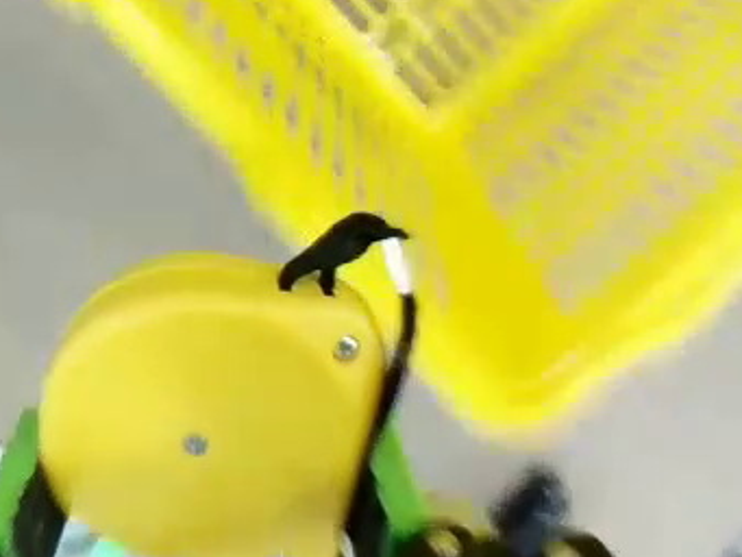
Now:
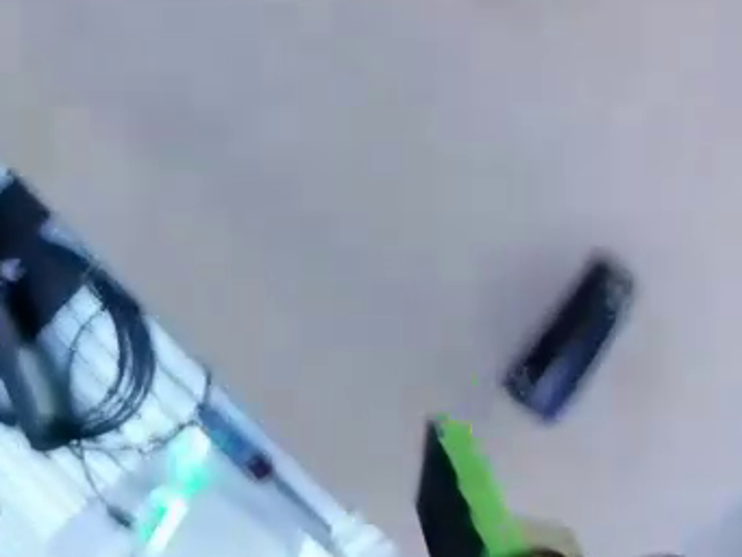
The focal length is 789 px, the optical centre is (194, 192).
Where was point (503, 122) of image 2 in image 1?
hidden
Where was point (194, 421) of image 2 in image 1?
hidden
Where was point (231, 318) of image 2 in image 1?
hidden
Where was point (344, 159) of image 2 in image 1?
hidden
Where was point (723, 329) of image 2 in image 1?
[646, 509]
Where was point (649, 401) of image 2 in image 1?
out of view
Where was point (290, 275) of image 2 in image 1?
hidden
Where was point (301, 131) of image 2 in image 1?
hidden
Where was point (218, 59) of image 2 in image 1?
hidden
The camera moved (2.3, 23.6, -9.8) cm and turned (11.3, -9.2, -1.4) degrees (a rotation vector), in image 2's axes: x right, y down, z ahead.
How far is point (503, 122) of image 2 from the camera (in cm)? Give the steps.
Match in image 1: hidden, so can't triangulate
Estimated depth ≈ 49.7 cm
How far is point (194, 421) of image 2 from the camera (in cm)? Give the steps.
Match in image 1: hidden, so can't triangulate
Estimated depth ≈ 73.9 cm
